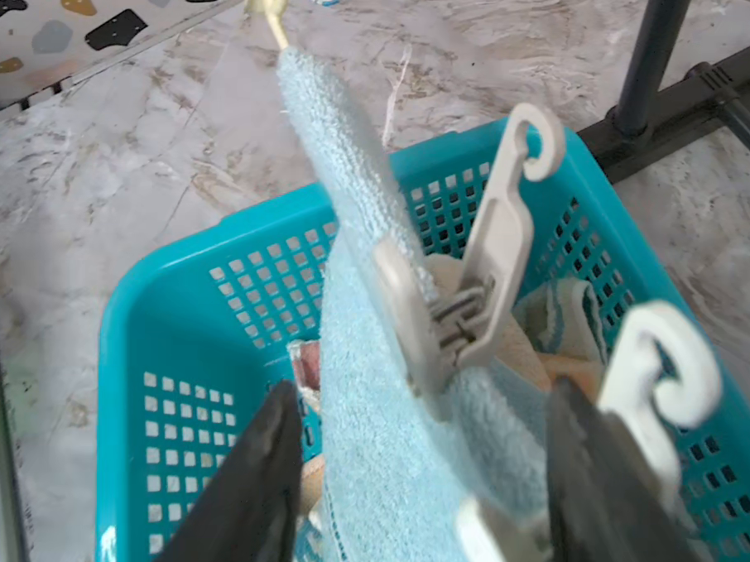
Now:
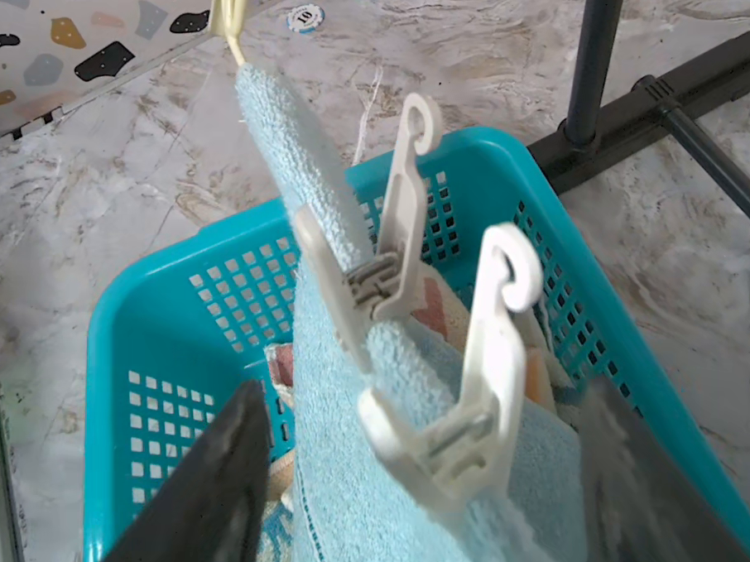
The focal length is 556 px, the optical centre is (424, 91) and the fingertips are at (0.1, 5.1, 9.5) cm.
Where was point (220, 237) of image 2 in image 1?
[245, 228]
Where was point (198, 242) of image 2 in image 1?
[220, 232]
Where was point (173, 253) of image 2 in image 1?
[193, 244]
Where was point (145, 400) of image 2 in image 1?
[161, 404]
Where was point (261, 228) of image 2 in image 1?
[289, 220]
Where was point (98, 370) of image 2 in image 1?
[111, 370]
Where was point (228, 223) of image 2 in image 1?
[254, 212]
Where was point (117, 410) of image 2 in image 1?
[131, 416]
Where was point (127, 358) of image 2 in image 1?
[142, 358]
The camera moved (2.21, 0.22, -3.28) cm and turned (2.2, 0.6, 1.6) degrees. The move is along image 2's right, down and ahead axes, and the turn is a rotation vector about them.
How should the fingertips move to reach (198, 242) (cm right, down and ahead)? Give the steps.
Same point in image 1: (220, 232)
Lens distortion: small, but non-square pixels can throw off triangulation
Depth by eye ≈ 32.2 cm
Right of the camera ≈ -13.1 cm
Down from the camera ≈ 8.1 cm
From the fingertips = (right, down, depth) − fingertips = (-13.1, 8.1, 32.2) − (0.1, 5.1, 9.5) = (-13.2, 3.0, 22.7) cm
Between the fingers? no
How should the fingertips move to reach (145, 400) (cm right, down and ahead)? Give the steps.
Same point in image 1: (161, 404)
Lens distortion: small
With the camera's turn undone = (161, 404) rotated by (-2.2, -0.6, -1.6) degrees = (157, 442)
Parallax in y = 442 − 400 = 42 px
Pixels from centre = 442 − 91 = 351 px
Depth = (focal length × move down − pixels from centre × move ahead) ÷ parallax = (556 × 0.22 − 351 × (-3.28)) ÷ 42 = (122.32 − (-1151.28)) ÷ 42 = 1273.6 ÷ 42 = 30.3 cm
Right of the camera ≈ -15.3 cm
Down from the camera ≈ 15.8 cm
From the fingertips = (right, down, depth) − fingertips = (-15.3, 15.8, 30.3) − (0.1, 5.1, 9.5) = (-15.4, 10.7, 20.8) cm
Between the fingers? no
